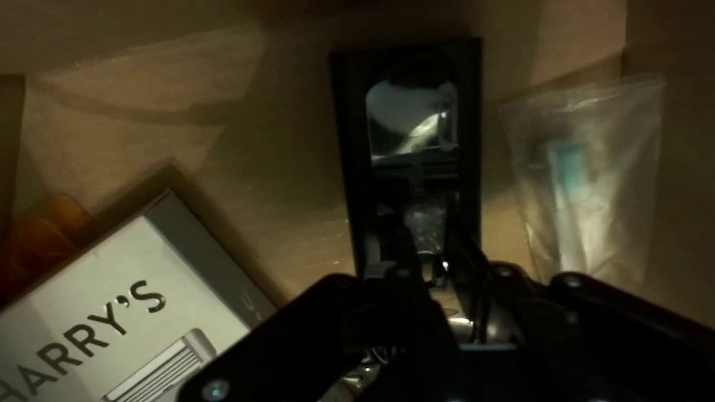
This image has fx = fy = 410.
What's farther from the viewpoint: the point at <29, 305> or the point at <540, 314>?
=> The point at <29, 305> lies farther out.
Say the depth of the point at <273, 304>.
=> I'd say 20.1 centimetres.
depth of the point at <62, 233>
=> Close to 16.4 centimetres.
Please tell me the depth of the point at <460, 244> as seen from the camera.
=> The camera is 15.5 centimetres from the point at <460, 244>.
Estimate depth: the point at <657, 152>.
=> Estimated at 16.9 centimetres.
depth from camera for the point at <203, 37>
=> About 15.9 centimetres.
